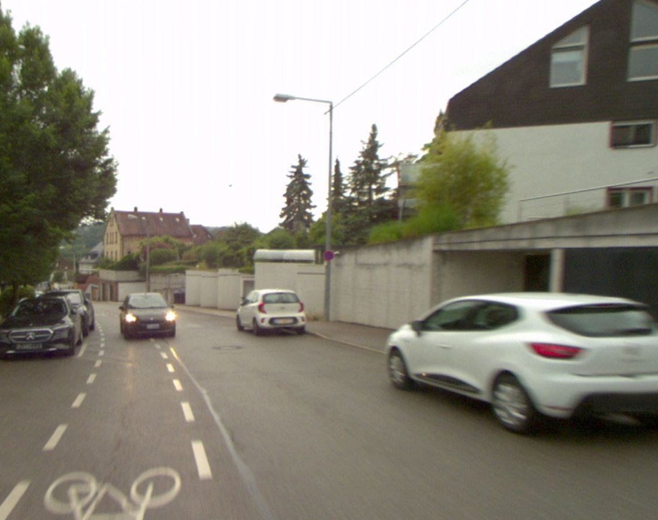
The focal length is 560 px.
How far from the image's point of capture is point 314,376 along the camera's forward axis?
423 inches

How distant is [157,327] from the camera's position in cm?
1639

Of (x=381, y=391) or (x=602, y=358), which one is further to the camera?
(x=381, y=391)

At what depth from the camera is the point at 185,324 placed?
23.6 metres

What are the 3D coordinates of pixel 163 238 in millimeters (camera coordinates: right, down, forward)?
(-23259, -3156, 74083)

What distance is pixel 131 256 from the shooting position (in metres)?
71.8

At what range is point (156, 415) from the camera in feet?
23.2

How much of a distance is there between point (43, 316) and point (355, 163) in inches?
1014

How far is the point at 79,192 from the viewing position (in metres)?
14.4

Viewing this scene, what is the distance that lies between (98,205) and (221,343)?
565cm

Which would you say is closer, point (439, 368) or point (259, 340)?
point (439, 368)

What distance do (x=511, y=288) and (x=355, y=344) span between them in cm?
429

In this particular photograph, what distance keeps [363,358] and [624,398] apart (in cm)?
766

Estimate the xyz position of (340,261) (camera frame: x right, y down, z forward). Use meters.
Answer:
(0.13, 0.07, 22.31)

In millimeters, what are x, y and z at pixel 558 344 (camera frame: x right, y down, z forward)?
(2104, 858, 6227)

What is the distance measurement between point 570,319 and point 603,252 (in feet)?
18.1

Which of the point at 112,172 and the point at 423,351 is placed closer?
the point at 423,351

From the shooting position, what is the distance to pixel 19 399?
7823 millimetres

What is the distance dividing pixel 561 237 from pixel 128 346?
35.6 feet

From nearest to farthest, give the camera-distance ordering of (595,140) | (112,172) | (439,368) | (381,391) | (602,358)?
(602,358), (439,368), (381,391), (112,172), (595,140)

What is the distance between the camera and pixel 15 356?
37.0 feet

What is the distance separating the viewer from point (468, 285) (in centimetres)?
1667

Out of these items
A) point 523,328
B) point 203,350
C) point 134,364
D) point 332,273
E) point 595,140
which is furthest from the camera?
point 595,140
